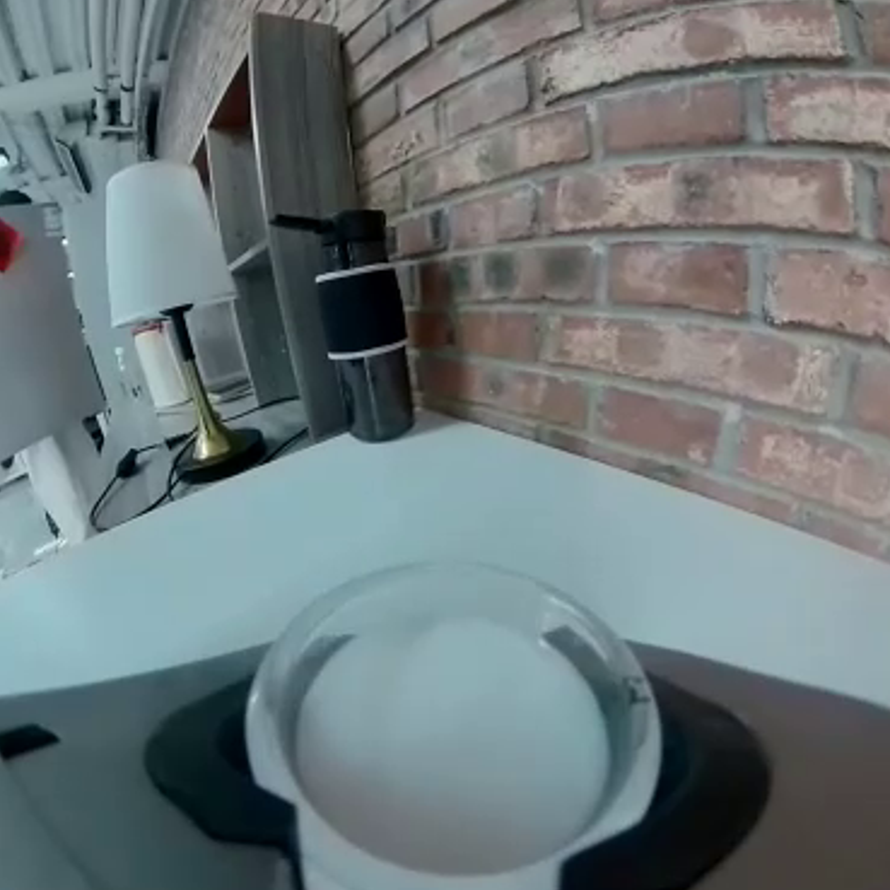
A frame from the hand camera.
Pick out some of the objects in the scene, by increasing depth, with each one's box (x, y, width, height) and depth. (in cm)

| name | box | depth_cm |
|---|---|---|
| table lamp | [106, 162, 159, 320] | 29.8 |
| black bottle | [273, 210, 142, 231] | 34.8 |

